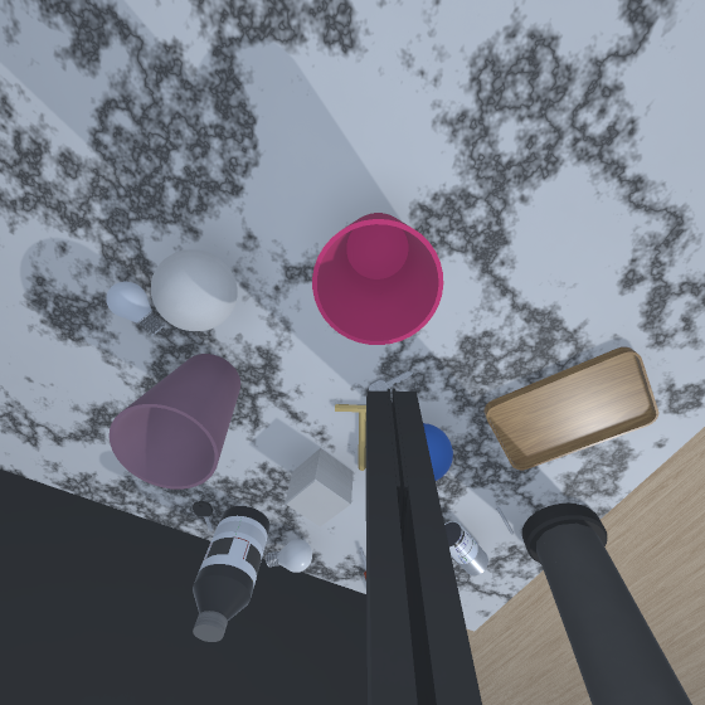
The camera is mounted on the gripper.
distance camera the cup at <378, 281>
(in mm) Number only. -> 355
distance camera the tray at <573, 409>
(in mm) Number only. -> 411
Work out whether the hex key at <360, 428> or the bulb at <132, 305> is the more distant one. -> hex key
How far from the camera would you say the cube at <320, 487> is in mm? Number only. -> 416
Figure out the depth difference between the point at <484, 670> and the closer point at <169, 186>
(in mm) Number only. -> 1926
